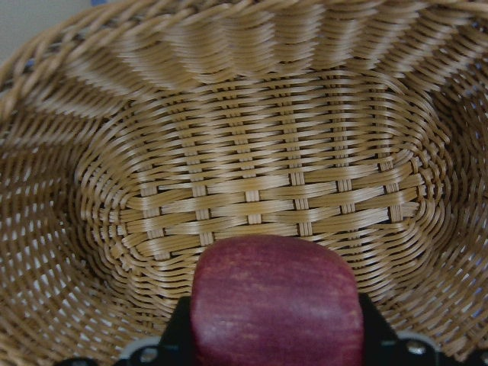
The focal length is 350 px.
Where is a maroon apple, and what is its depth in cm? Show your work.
Pixel: (275, 301)
Opposite edges: (191, 300), (357, 300)
Apparent size = 357 - 191 = 166 px
Actual size: about 6.0 cm
Depth = focal length * actual size / apparent size = 350 * 6.0 / 166 = 12.7 cm
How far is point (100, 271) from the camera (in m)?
0.25
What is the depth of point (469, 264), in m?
0.24
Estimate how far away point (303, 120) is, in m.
0.23
